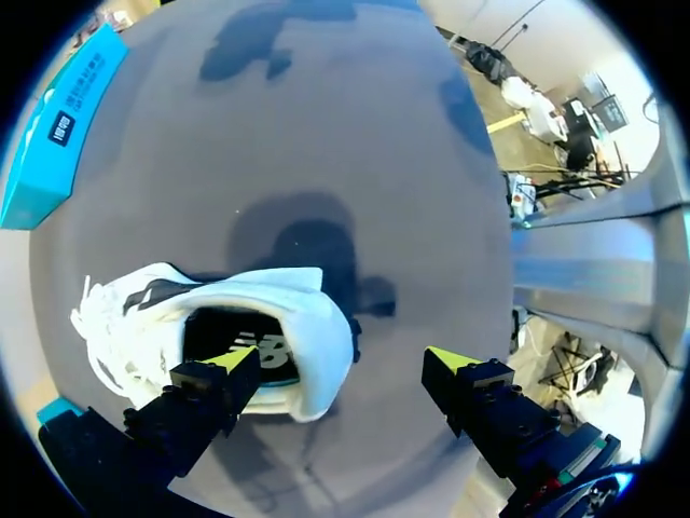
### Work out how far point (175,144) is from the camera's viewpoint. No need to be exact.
Looks like 0.17 m.

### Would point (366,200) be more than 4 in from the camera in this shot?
yes

